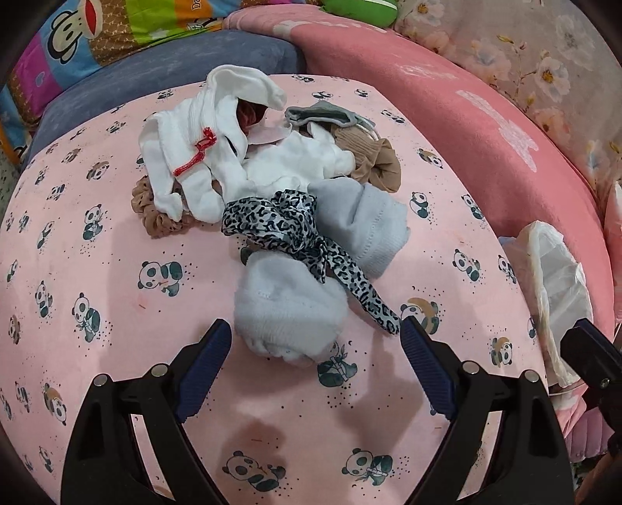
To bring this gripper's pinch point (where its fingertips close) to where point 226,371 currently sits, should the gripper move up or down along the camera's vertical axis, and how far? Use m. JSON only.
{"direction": "down", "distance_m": 0.031}

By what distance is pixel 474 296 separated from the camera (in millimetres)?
172

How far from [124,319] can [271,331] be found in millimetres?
105

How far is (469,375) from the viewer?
6.3 centimetres

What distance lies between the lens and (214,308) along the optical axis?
132 millimetres

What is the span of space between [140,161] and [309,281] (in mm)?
202

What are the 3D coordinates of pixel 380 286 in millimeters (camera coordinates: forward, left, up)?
(160, -44, -22)

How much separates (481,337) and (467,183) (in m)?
0.30

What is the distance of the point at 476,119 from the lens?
0.28 meters

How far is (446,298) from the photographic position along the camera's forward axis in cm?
16.5

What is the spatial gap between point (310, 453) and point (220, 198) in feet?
0.56

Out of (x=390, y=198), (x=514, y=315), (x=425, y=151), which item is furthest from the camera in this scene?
(x=425, y=151)

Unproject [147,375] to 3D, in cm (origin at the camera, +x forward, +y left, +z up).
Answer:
(6.2, 6.1, -4.4)

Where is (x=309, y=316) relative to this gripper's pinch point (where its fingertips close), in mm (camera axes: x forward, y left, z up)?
(-23, 3, 7)

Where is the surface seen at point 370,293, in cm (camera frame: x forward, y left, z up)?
(13.4, -3.1, -2.2)

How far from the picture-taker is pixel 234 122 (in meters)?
0.14

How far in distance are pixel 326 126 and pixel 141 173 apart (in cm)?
17.6

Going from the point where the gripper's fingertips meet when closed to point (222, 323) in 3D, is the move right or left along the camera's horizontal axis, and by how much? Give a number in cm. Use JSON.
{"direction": "left", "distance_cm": 4.4}

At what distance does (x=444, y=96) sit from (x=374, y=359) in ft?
1.36

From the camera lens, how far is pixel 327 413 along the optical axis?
0.383 feet

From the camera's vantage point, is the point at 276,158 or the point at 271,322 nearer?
the point at 271,322

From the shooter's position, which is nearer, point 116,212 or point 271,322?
point 271,322

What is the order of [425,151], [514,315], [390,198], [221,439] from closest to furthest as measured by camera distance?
[221,439] < [390,198] < [514,315] < [425,151]

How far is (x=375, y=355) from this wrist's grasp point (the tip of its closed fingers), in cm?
4.7

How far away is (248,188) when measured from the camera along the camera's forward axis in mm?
137

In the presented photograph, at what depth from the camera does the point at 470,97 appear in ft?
1.12

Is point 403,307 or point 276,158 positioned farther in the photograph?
point 276,158
